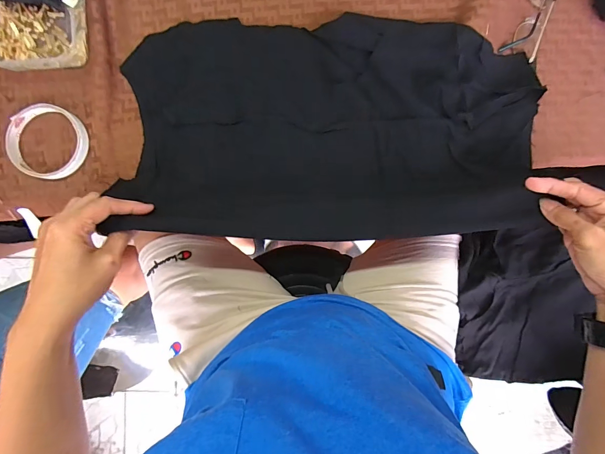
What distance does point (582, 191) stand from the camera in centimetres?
30.5

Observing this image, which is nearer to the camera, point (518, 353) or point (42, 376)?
point (42, 376)

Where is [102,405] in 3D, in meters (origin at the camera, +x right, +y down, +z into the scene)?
(-0.641, 0.575, 1.088)

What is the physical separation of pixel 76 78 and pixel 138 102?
7.3cm

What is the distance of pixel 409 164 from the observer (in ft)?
1.261

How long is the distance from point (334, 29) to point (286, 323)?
375mm

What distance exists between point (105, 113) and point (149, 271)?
0.250 metres

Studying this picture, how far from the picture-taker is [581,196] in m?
0.305

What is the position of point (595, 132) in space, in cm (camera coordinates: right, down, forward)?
(38.4, -12.4, 38.9)

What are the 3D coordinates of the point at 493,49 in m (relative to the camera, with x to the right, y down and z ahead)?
(0.241, -0.223, 0.381)

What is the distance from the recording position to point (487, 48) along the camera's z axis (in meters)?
0.374

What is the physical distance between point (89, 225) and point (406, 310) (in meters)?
0.411

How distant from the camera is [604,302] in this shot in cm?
29.6

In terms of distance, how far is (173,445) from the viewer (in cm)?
24.8

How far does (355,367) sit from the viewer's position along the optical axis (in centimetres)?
29.7

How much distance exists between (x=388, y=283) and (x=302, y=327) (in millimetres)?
169

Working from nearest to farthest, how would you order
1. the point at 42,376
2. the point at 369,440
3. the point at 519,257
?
the point at 369,440
the point at 42,376
the point at 519,257

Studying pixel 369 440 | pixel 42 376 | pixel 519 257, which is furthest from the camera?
pixel 519 257

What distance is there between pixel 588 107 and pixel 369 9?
0.313 m

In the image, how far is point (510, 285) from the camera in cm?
47.9

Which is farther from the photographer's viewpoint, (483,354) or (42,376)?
(483,354)

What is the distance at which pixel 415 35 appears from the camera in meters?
0.375
